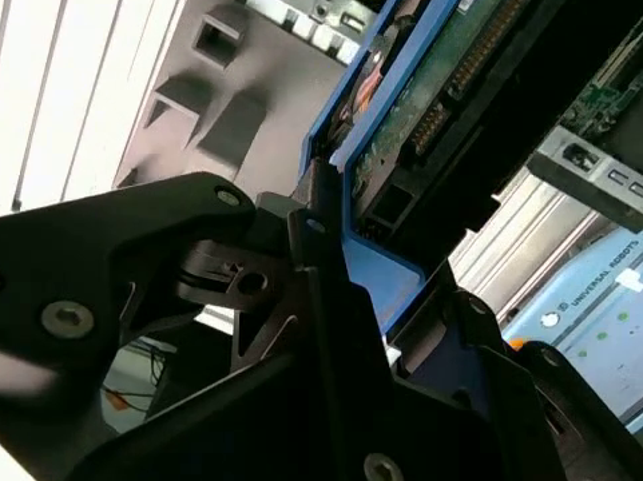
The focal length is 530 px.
camera to pixel (638, 416) distance pls
[A] 36.1 in
[B] 22.5 in
=> B
The circuit board @ (464, 60) is how far from the camera?
[A] 4.8 in
[B] 2.9 in
[C] 7.8 in
=> A
Checking: how far is pixel (631, 181) from my camera right now?
[A] 20.4 in
[B] 11.1 in
[C] 6.0 in
=> B
Camera-to-pixel (124, 131) range?
[A] 35.6 in
[B] 18.3 in
[C] 69.3 in
[D] 9.4 in
=> B
Looking at this photo, what's the depth of pixel (82, 271)?
[A] 1.8 in
[B] 3.1 in
=> B
